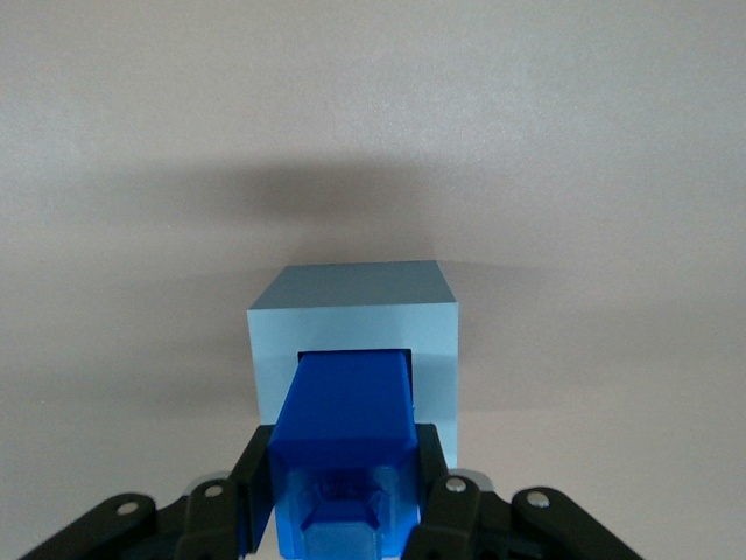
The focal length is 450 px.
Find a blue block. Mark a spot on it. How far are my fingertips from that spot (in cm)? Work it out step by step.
Where the fingertips would meet: at (350, 435), depth: about 15.5 cm
Blue block: at (343, 443), depth: about 12.9 cm
Ahead = object depth - fingertip depth = 12.9 - 15.5 = -2.6 cm
Right of the fingertips: about 0.0 cm
Down from the fingertips: about -0.6 cm
Distance = sqrt(ahead^2 + right^2 + down^2) = sqrt((-2.6)^2 + 0.0^2 + (-0.6)^2) = 2.7 cm
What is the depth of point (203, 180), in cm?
25.4
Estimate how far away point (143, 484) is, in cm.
30.8
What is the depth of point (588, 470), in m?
0.304
